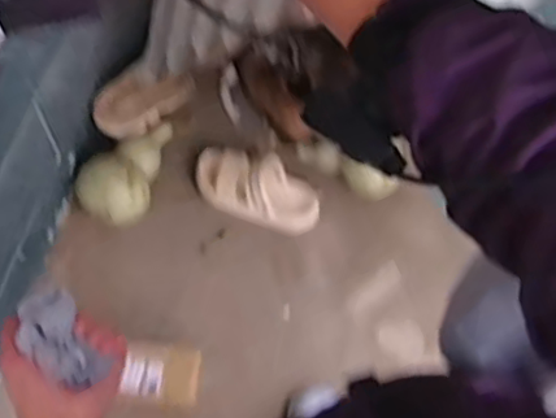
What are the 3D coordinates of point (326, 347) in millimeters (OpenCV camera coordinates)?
(95, 271, 1476)

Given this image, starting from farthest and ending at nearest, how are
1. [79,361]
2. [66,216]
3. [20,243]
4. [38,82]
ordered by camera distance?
[66,216], [20,243], [38,82], [79,361]

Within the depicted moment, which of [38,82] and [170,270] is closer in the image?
[38,82]

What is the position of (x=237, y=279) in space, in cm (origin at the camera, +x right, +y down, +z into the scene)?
(-8.3, 14.2, 150.8)

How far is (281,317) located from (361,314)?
160 mm

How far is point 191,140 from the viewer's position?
161.8 centimetres

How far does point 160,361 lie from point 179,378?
0.151 ft

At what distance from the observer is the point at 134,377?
1340 mm

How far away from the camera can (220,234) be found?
1.518 meters

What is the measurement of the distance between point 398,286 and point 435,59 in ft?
3.631

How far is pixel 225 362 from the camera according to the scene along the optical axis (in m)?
1.476

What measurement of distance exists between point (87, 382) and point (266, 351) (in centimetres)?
96.3

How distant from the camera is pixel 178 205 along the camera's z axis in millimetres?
1509

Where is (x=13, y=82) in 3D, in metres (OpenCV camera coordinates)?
(-0.401, -0.192, 1.121)

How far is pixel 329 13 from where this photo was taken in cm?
47.2

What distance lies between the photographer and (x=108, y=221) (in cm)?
146.4

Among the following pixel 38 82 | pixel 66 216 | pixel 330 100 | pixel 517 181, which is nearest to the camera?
pixel 517 181

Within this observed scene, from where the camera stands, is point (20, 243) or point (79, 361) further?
point (20, 243)

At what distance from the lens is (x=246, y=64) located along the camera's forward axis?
5.423 feet

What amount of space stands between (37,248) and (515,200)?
1.178 meters

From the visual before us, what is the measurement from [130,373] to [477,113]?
1087 millimetres

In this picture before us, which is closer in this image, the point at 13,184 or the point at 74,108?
the point at 13,184

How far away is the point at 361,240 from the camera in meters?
1.485
